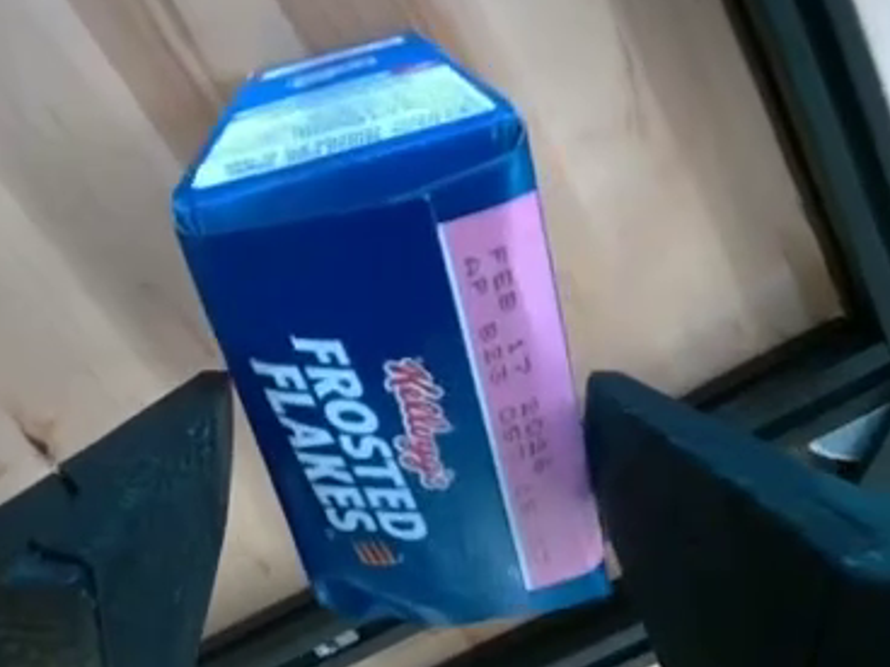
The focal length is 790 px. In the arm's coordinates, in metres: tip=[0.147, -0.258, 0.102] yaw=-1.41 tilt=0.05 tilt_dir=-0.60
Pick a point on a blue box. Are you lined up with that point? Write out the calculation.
Blue box: at (359, 211)
Where the gripper would land: (423, 405)
Error right in the picture ≈ -0.010 m
Error up in the picture ≈ 0.031 m
Picture right, in the arm's axes = (cos(yaw), sin(yaw)) = (cos(-1.41), sin(-1.41)) = (0.160, -0.987)
Picture up, in the arm's axes = (-sin(yaw), cos(yaw)) = (0.987, 0.160)
Move = error right × picture right + error up × picture up = -0.010 × (0.160, -0.987) + 0.031 × (0.987, 0.160) = (0.029, 0.015) m
Target = tip + move = (0.147, -0.258) + (0.029, 0.015) = (0.176, -0.243) m
Distance to move = √(0.029² + 0.015²) = 0.033 m
Lined up (within 0.02 m)? 0.033 ≥ 0.02, so no
